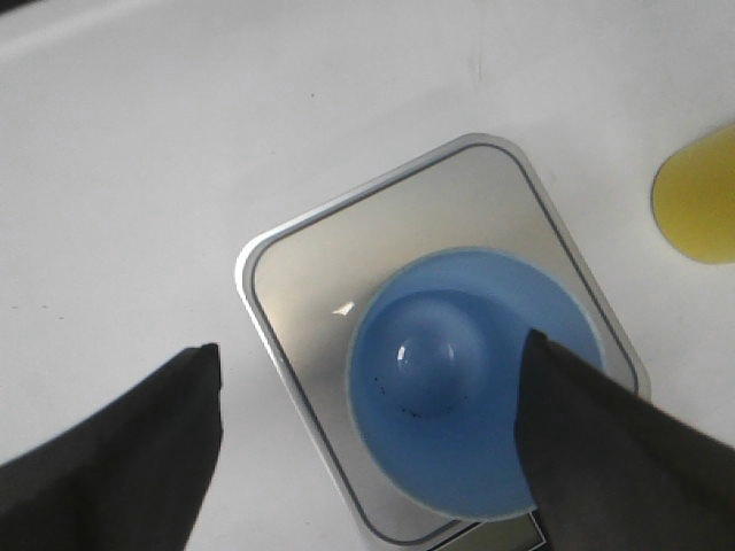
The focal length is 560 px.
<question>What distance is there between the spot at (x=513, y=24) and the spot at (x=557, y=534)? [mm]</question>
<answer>I'd say 270 millimeters.</answer>
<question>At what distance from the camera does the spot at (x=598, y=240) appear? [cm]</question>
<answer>The depth is 28.8 centimeters.</answer>
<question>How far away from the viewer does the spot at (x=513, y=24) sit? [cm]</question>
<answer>Approximately 30.2 centimeters.</answer>
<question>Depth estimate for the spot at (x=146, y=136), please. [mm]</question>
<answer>About 276 millimeters.</answer>
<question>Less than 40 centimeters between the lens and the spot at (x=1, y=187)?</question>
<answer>Yes.</answer>
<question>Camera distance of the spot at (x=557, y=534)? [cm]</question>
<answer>It's 9.6 centimeters away.</answer>
